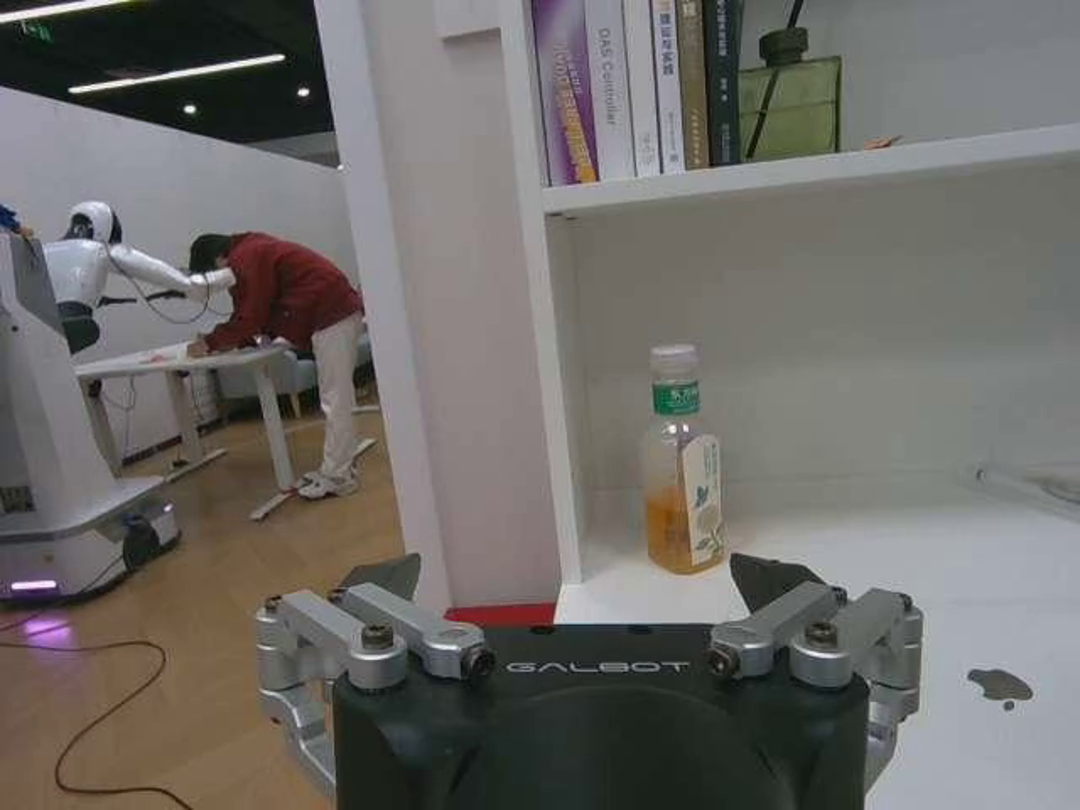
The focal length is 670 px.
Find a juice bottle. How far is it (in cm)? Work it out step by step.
Location: (680, 451)
Endpoints: (673, 346), (688, 572)
Size in pixels = √((688 - 673)² + (572 - 346)²) = 226 px
Actual size ≈ 20.3 cm
Distance from the camera = focal length · actual size / size in pixels = 670 · 20.3 / 226 = 60.2 cm
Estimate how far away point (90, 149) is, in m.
4.002
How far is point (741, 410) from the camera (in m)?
0.783
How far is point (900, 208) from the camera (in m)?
0.703
